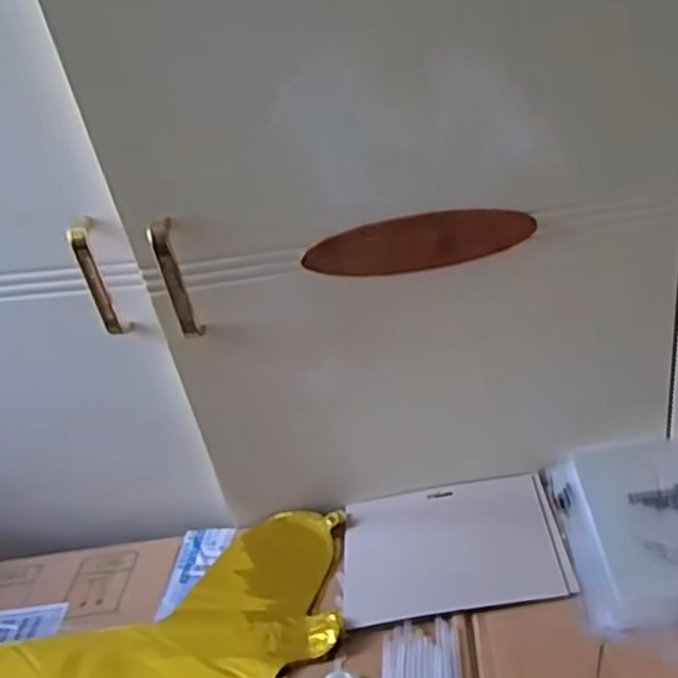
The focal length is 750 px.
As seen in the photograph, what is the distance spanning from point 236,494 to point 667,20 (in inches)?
23.76

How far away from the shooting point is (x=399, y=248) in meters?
0.622

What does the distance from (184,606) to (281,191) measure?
394 millimetres

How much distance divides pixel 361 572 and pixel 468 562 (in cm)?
9.8

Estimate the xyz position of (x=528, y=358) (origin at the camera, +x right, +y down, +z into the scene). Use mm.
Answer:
(197, 20, 750)

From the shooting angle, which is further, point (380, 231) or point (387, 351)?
point (387, 351)

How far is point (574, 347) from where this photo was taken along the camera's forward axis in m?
0.742

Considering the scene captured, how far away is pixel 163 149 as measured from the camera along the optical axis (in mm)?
660

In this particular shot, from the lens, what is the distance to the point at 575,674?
0.544m

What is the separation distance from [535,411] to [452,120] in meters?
0.308

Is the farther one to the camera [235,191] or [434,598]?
[235,191]

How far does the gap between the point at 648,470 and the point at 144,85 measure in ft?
1.865

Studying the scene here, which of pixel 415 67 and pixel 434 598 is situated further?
pixel 415 67

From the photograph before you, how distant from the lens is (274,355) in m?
0.709

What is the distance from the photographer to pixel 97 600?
72.9cm

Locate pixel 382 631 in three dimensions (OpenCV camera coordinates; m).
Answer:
(0.038, 0.247, 0.616)

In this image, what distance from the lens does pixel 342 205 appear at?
75.9cm

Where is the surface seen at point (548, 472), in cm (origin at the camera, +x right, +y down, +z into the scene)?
(21.7, 13.8, 74.0)

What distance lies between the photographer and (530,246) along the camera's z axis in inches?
28.47

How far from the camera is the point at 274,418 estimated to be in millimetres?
728

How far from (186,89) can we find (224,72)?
4.0 centimetres
